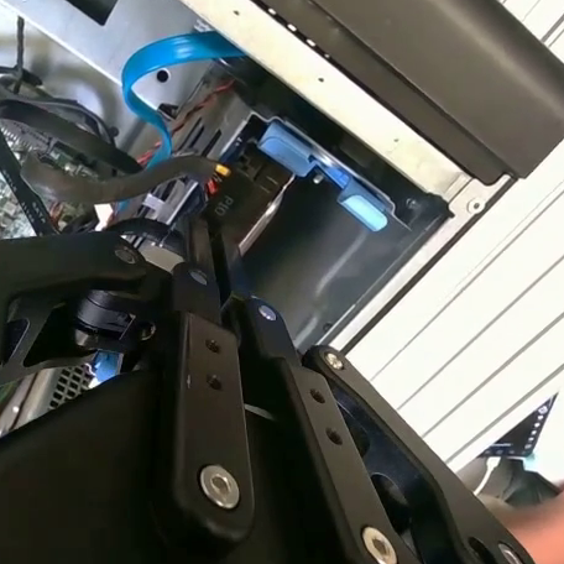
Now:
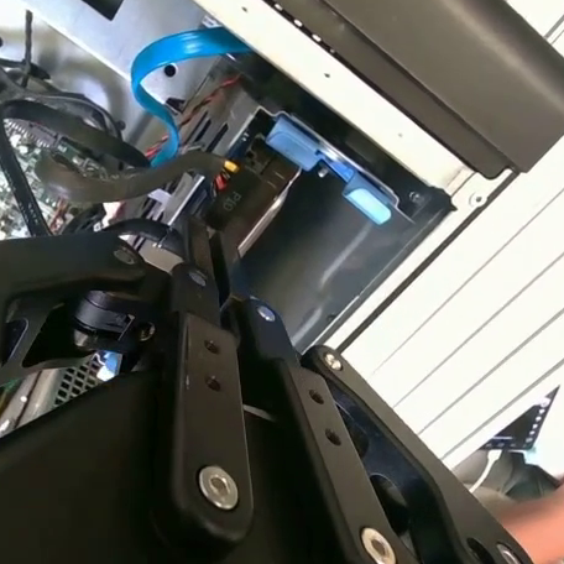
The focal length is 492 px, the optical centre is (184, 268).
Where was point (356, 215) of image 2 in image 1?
[352, 222]
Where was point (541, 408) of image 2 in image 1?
[539, 415]
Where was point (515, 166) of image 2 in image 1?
[513, 172]
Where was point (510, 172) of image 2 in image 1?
[508, 178]
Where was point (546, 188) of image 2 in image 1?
[542, 193]
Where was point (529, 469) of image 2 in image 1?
[529, 476]
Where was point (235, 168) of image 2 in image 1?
[227, 172]
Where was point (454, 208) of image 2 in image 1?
[452, 214]
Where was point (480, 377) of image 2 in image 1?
[479, 384]
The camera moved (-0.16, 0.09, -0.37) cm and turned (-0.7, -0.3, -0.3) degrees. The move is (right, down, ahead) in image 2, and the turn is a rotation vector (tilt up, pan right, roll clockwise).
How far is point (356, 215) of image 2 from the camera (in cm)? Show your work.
Match in image 1: (352, 222)
Lens distortion: small
With the camera's turn undone = (352, 222) rotated by (0.7, 0.3, 0.3) degrees = (355, 217)
Disparity in y = 217 − 215 = 2 px, too small to triangulate
Estimated depth ≈ 20.6 cm
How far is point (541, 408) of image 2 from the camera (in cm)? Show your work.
Match in image 1: (539, 415)
Lens distortion: small
With the camera's turn undone = (539, 415) rotated by (0.7, 0.3, 0.3) degrees = (541, 411)
Disparity in y = 411 − 408 = 3 px, too small to triangulate
Estimated depth ≈ 52.1 cm
